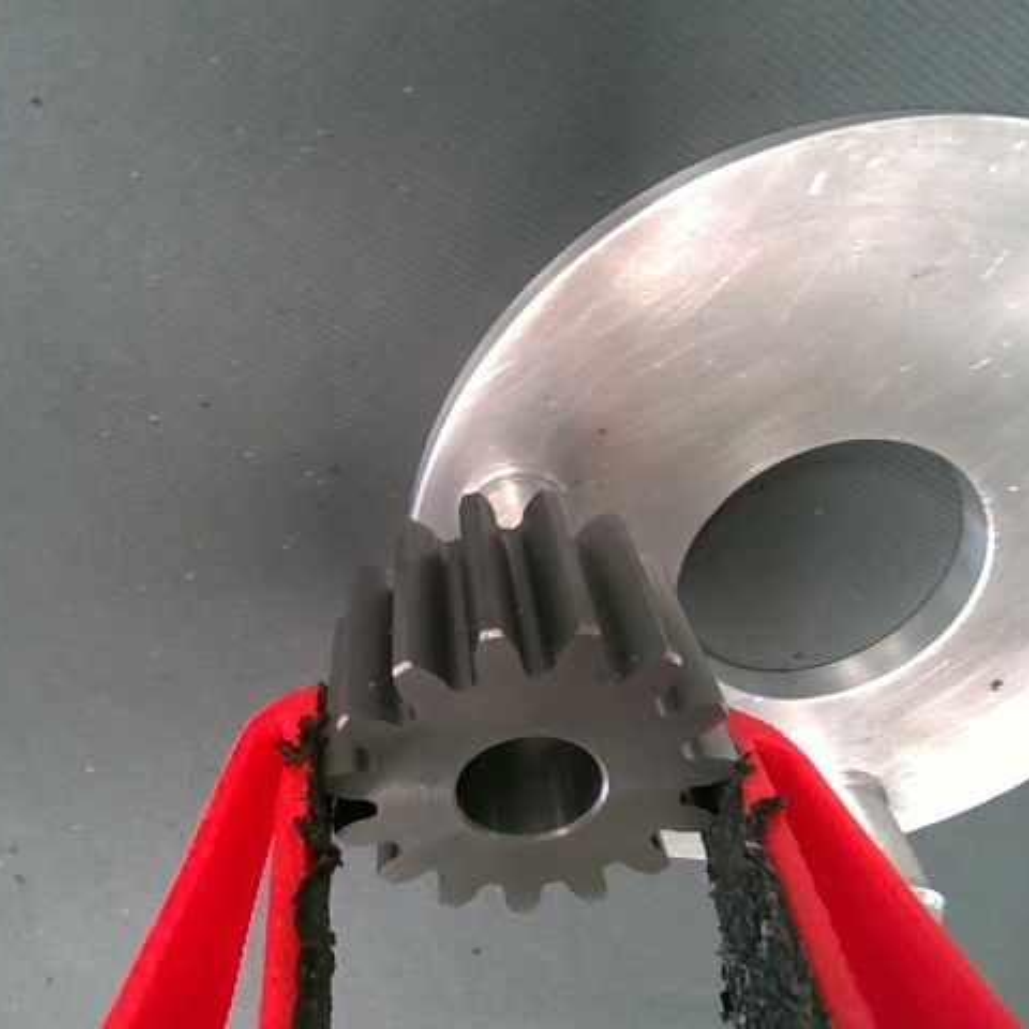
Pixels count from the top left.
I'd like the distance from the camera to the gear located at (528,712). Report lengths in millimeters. 79 millimeters
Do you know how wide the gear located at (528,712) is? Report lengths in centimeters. 3.8 centimeters
